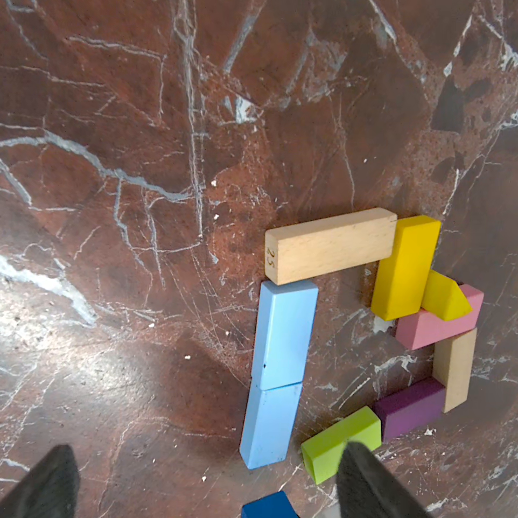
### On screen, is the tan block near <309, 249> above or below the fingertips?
The tan block near <309, 249> appears above the fingertips in the picture.

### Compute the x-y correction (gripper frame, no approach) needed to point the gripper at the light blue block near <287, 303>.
The gripper should go 0.04m to the right and 0.02m down.

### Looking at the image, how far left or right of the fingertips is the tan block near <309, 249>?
It's 0.05m to the right.

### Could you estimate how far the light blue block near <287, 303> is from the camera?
0.20m or so.

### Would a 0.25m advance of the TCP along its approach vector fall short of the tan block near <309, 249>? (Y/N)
N

